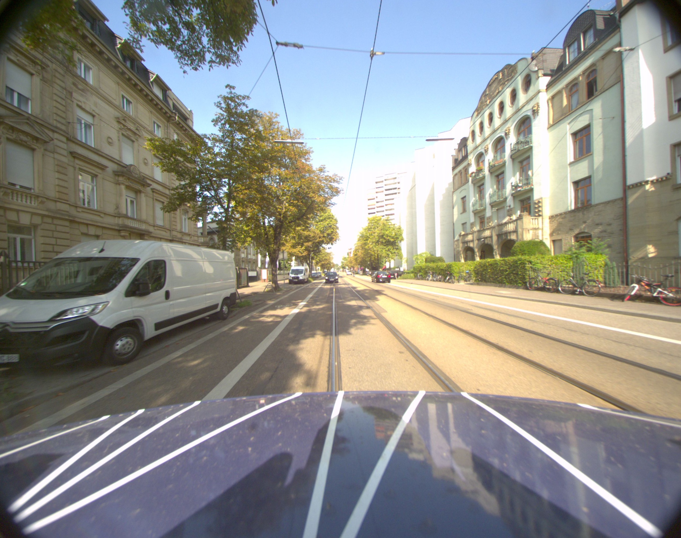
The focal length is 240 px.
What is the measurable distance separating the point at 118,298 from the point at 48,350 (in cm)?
110

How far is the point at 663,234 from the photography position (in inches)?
488

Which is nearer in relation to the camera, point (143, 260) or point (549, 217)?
point (143, 260)

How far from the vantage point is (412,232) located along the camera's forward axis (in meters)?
61.4

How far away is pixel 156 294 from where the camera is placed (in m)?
5.30

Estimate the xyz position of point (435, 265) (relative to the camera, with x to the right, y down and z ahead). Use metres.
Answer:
(10.45, -0.72, 26.70)

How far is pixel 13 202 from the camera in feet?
36.4

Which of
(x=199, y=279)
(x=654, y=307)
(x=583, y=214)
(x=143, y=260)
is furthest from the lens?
(x=583, y=214)

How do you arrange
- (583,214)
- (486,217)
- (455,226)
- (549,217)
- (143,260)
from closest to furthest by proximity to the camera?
(143,260)
(583,214)
(549,217)
(486,217)
(455,226)

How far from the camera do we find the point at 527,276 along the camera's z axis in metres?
13.7

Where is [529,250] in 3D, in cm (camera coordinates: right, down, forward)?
(1184, -134, 1512)

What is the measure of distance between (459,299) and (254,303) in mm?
11325

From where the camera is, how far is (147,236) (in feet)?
61.7

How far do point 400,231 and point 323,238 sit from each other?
16781mm

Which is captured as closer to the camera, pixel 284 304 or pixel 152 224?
pixel 284 304

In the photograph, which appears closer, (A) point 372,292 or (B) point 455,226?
(A) point 372,292

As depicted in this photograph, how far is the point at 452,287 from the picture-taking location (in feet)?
62.8

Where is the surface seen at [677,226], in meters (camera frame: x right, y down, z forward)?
(16.81, -2.26, 11.99)

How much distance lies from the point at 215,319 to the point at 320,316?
402 cm

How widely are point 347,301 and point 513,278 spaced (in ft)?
35.0

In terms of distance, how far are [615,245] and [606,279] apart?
4261 mm

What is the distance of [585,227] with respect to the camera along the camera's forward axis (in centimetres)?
1616

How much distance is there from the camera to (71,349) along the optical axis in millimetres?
3742
